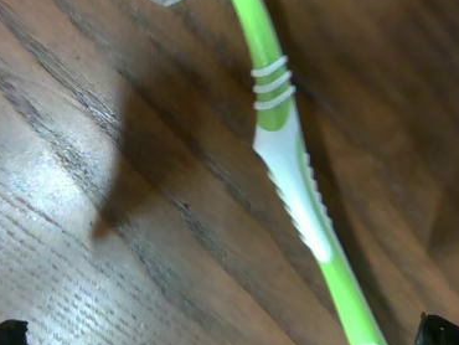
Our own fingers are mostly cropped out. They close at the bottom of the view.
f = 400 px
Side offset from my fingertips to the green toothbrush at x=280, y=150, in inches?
0.7 to the right
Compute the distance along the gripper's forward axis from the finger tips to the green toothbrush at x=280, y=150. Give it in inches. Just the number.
0.9
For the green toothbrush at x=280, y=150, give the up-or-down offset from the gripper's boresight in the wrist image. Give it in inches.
1.5 up
